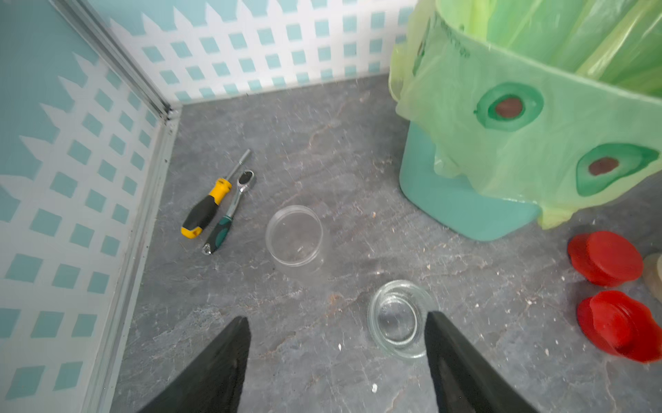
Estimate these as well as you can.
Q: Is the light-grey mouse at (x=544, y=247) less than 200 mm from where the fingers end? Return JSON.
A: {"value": null}
Q: Locate a ratchet and estimate the distance from the camera (millimetres). Return JSON.
A: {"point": [229, 214], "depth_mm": 396}
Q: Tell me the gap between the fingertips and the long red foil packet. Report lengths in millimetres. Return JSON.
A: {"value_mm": null}
Q: At which pixel can you see a yellow-handled screwdriver, and how far away, in millimetres? Return JSON.
A: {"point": [206, 208], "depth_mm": 388}
